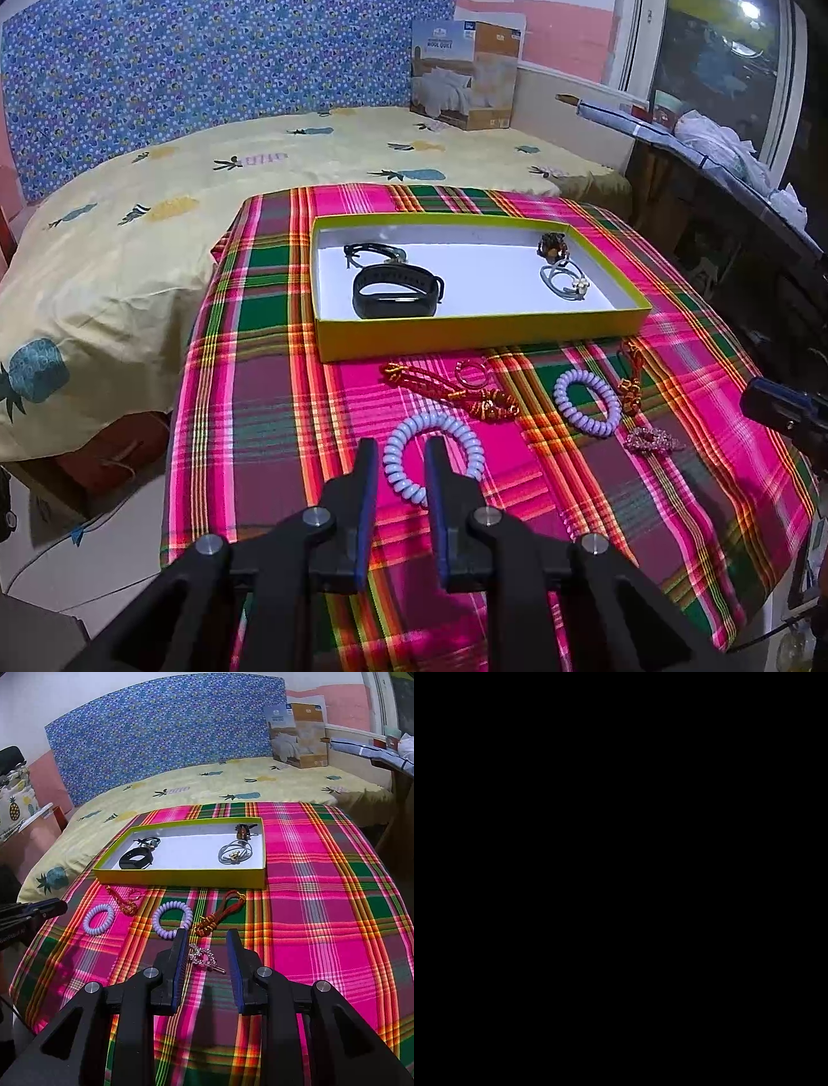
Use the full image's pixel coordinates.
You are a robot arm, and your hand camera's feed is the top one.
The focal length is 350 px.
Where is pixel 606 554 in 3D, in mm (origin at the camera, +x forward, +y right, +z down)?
(58, 43, 47)

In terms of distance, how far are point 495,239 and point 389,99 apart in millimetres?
1478

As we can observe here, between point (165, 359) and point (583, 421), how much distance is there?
0.50 meters

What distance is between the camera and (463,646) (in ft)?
0.35

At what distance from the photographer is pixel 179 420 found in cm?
17.1

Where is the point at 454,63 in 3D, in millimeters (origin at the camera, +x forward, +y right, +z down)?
(1151, 179, -1152)

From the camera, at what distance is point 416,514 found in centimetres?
15.6

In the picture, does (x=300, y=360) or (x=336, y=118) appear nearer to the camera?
(x=300, y=360)

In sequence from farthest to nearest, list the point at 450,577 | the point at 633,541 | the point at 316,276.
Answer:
the point at 316,276 > the point at 633,541 > the point at 450,577

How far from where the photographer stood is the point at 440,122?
4.443 feet

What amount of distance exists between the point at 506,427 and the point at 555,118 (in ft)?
5.16

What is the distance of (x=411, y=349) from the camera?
0.23 metres

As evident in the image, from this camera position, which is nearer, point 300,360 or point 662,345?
point 300,360

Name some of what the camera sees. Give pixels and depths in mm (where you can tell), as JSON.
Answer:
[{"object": "grey hair tie", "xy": [563, 279]}, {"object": "small brown clip", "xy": [552, 244], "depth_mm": 346}, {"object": "black band", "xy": [397, 295]}, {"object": "plaid-covered table", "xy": [266, 421], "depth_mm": 181}, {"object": "bed", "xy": [118, 239], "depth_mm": 441}, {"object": "yellow tray", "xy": [480, 336], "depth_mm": 231}]

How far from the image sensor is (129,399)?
1.318 ft

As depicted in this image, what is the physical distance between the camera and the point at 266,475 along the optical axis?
0.517 ft

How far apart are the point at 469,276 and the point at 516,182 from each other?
63.3cm

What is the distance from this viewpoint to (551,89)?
1184 millimetres
